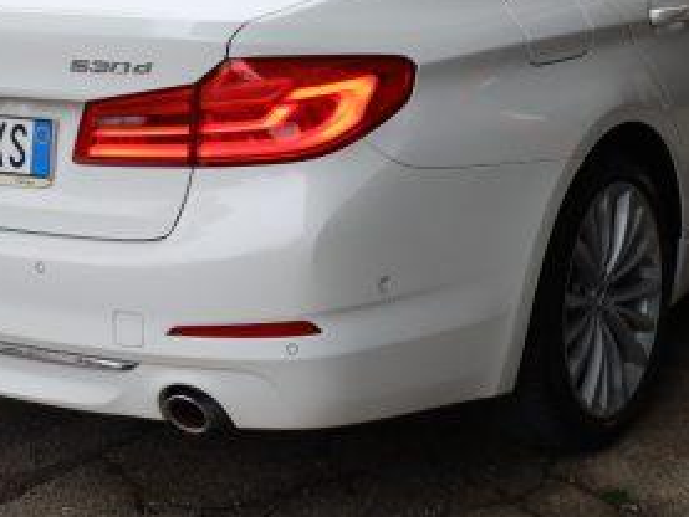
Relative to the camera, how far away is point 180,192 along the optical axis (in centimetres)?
297

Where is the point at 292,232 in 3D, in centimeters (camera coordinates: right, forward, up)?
(-10, 290, 5)

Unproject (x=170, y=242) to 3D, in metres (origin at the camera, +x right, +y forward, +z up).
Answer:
(-0.33, 2.98, 0.03)

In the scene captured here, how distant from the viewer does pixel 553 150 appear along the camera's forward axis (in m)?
3.33

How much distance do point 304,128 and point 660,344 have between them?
1.49m

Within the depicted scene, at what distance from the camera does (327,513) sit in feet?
11.5

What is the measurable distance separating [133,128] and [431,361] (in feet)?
2.48

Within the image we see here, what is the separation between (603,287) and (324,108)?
106cm

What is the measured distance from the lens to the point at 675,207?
398cm

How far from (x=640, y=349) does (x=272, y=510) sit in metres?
1.03

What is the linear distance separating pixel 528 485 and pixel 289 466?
0.57m

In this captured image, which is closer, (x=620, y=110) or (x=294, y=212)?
(x=294, y=212)

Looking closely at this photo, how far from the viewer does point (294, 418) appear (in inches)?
119

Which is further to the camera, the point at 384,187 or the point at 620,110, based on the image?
the point at 620,110

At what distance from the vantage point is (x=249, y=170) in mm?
2924

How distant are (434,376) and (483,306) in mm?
180

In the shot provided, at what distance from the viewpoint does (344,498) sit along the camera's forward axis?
357 centimetres

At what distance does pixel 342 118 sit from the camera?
9.63ft

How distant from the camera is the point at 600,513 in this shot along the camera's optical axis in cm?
344

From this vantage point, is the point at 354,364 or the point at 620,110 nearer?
the point at 354,364

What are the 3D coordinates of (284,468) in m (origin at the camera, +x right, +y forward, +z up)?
(-0.14, 3.74, -0.50)
